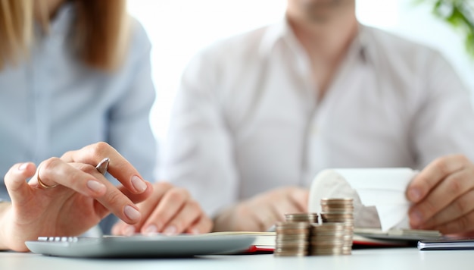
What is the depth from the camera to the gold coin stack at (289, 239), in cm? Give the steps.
Edge pixels: (275, 239), (308, 239)
Actual size across the line of sight ~ 2.3 cm
Apparent size = 308 - 275 = 33 px
Focal length ~ 1010 px
Depth = focal length * actual size / apparent size = 1010 * 2.3 / 33 = 70.4 cm
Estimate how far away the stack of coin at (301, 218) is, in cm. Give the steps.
Edge pixels: (285, 218), (318, 218)
Actual size across the line of sight ~ 2.3 cm
Apparent size = 318 - 285 = 33 px
Depth = focal length * actual size / apparent size = 1010 * 2.3 / 33 = 70.4 cm
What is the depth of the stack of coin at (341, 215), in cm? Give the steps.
Edge pixels: (343, 197), (343, 254)
Actual size across the line of sight ~ 4.1 cm
Apparent size = 254 - 197 = 57 px
Depth = focal length * actual size / apparent size = 1010 * 4.1 / 57 = 72.6 cm
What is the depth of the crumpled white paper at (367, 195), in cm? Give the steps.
Edge pixels: (310, 189), (409, 202)
Actual size across the line of sight ~ 8.7 cm
Apparent size = sqrt((409 - 310)**2 + (202 - 189)**2) = 100 px
Depth = focal length * actual size / apparent size = 1010 * 8.7 / 100 = 87.9 cm
